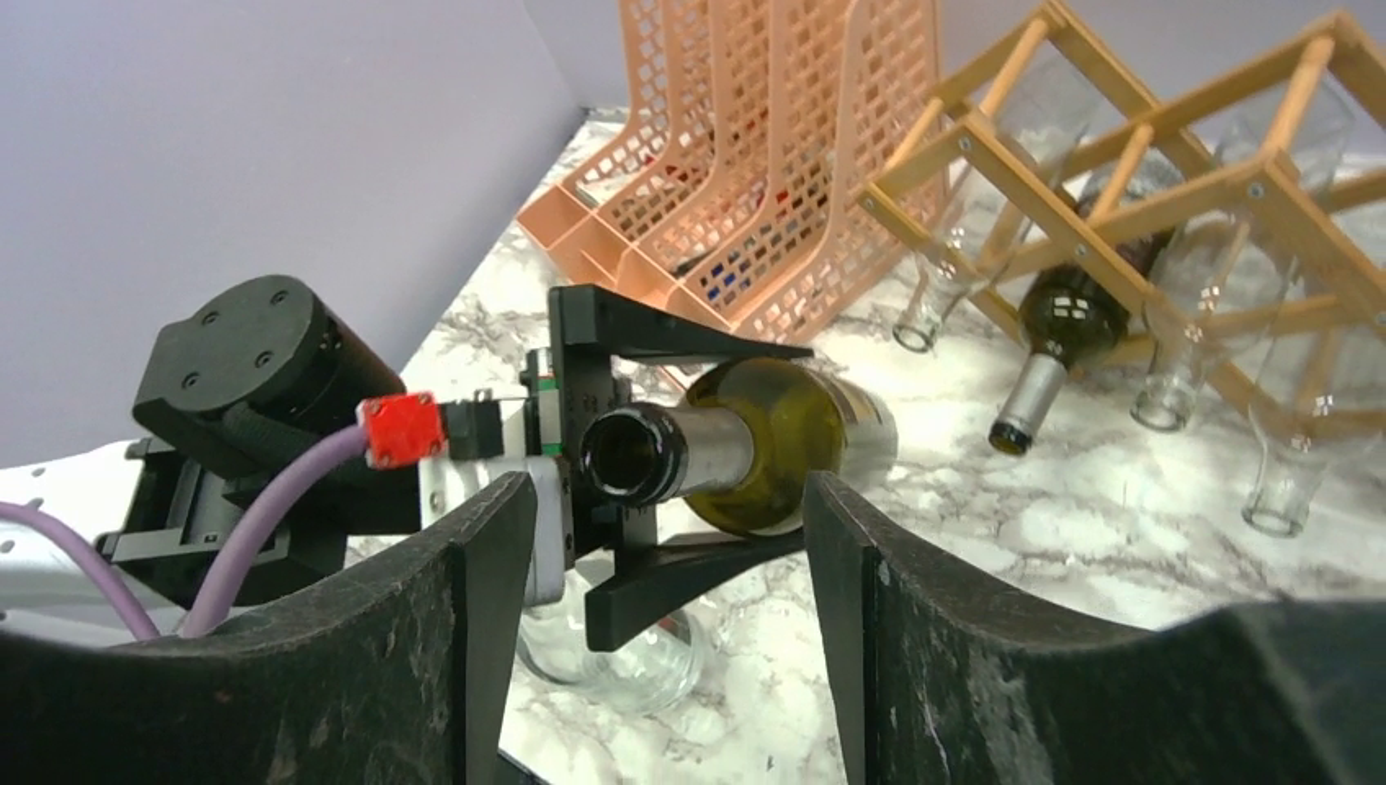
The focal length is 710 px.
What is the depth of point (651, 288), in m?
0.735
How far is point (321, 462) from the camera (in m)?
0.199
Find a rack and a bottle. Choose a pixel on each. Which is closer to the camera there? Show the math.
Rack: pixel (1331, 49), depth ≈ 37.5 cm
Bottle: pixel (772, 421), depth ≈ 26.4 cm
Compare the depths: 26.4 < 37.5
Answer: bottle
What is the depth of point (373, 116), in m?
0.790
